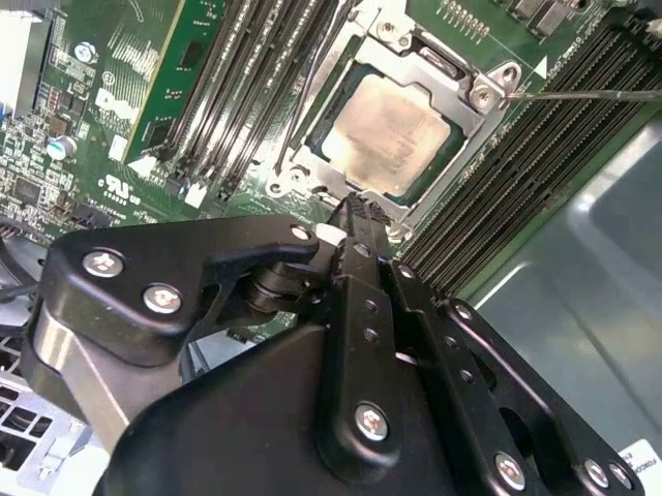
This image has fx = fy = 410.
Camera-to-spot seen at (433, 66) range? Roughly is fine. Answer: 16 centimetres
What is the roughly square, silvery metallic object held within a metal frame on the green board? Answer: It is a computer processor seated in its socket.
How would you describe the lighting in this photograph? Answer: Bright, with some glare
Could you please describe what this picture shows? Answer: A black robotic gripper with visible screws is positioned over a green computer motherboard that has a processor socket and long dark memory slots.
